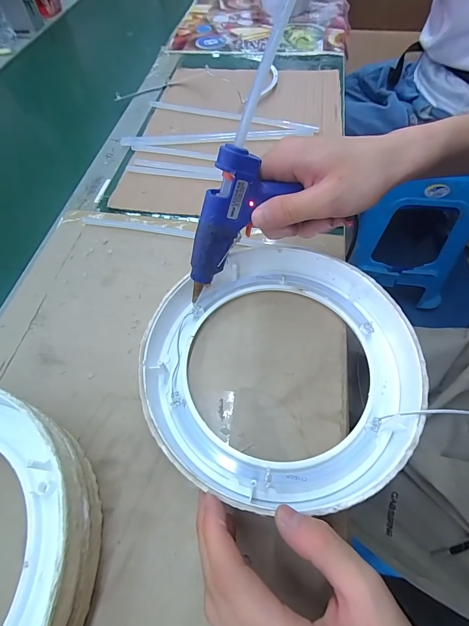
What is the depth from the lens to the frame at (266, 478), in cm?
26.6
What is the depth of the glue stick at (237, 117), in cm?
47.1
